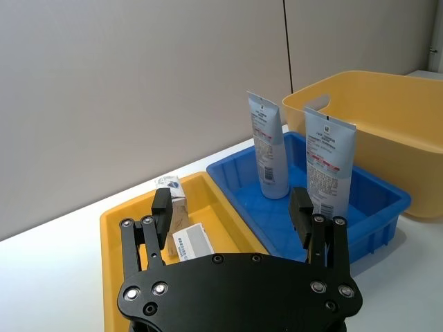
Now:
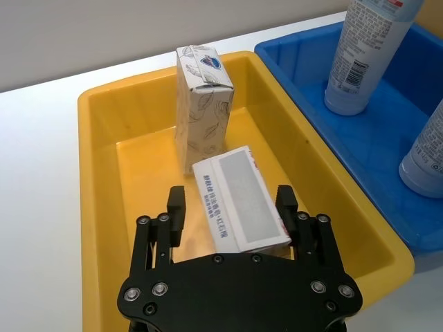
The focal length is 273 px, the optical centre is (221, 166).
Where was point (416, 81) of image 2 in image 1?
hidden
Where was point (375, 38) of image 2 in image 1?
[268, 154]
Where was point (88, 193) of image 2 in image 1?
[107, 271]
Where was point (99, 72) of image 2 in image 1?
[111, 199]
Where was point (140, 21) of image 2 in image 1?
[137, 161]
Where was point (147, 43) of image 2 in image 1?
[142, 174]
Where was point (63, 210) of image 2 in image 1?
[89, 295]
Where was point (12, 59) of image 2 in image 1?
[56, 200]
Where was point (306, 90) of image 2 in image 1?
[250, 187]
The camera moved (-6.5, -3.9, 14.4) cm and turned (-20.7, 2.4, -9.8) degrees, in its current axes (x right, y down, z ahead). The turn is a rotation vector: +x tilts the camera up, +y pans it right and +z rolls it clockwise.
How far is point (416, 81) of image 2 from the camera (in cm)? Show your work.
In image 1: hidden, so can't triangulate
Depth by eye ≈ 30.5 cm
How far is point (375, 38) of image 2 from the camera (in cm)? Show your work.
In image 1: (268, 154)
Lens distortion: small
Corrected for the turn = (268, 154) rotated by (20.7, -2.4, 9.8) degrees = (270, 58)
Shift in x = 270 - 375 = -105 px
Pixels from centre = 270 - 221 = 49 px
Depth = (focal length * move right - pixels from centre * move ahead) / shift = (273 * (-6.5) - 49 * 14.4) / (-105) = (-1774.5 - 705.6) / (-105) = -2480.1 / (-105) = 23.6 cm
